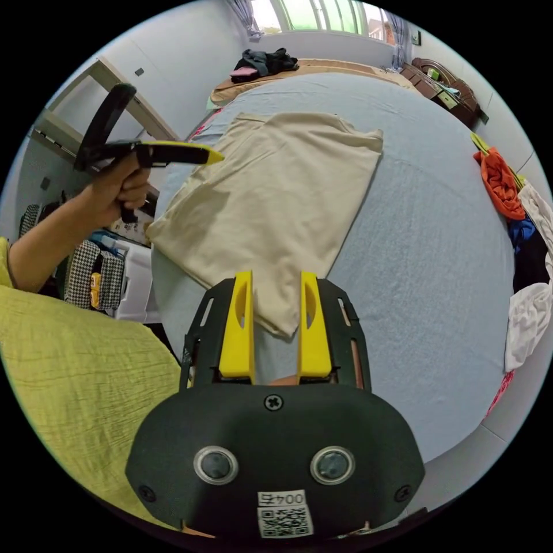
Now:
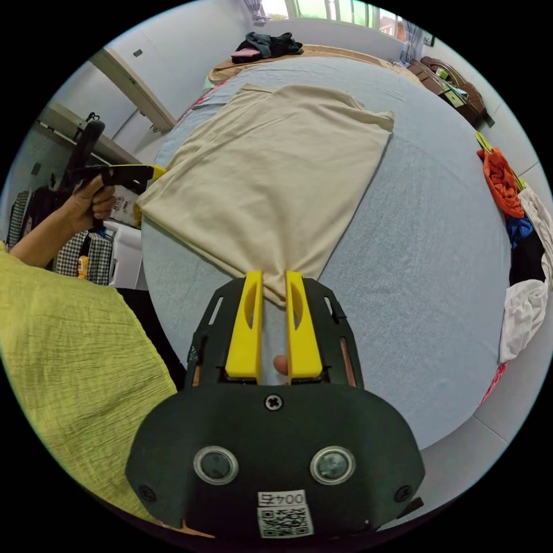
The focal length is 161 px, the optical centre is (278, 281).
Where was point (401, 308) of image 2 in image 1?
[391, 332]
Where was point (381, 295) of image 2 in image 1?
[370, 321]
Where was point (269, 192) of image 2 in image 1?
[264, 228]
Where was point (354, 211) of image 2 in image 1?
[342, 243]
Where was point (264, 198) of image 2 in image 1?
[259, 234]
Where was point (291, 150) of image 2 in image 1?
[283, 185]
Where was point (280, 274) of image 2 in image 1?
[275, 305]
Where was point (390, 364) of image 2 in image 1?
[381, 385]
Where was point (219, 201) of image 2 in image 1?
[219, 238]
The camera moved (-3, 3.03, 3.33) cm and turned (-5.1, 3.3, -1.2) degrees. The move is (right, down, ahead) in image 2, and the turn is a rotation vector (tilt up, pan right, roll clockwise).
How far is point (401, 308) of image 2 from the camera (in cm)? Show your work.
In image 1: (391, 332)
Lens distortion: too large to triangulate
Depth by eye ≈ 25.4 cm
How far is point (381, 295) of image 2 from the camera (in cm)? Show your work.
In image 1: (370, 321)
Lens distortion: too large to triangulate
Depth by eye ≈ 26.2 cm
